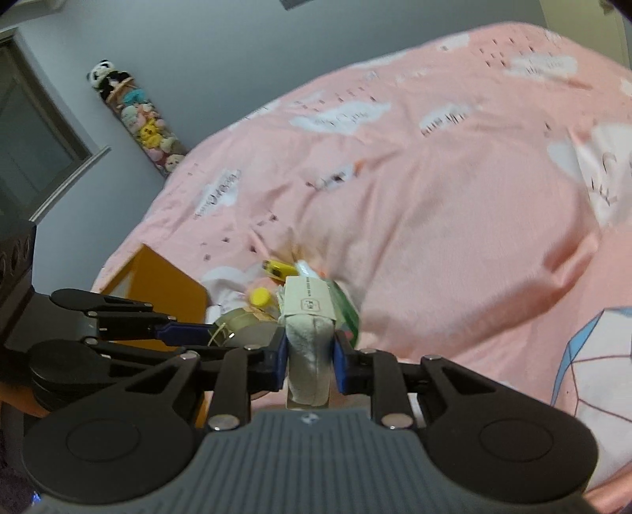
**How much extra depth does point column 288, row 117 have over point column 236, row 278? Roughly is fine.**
0.27m more distance.

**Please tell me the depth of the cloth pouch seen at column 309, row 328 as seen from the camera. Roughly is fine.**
I'd estimate 0.13m.

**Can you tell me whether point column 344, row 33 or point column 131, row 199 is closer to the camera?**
Point column 344, row 33 is nearer the lens.

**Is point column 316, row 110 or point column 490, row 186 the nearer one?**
Point column 490, row 186, I think.

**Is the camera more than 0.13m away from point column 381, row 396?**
nope

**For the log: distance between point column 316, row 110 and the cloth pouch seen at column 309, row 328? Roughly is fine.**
roughly 0.71m

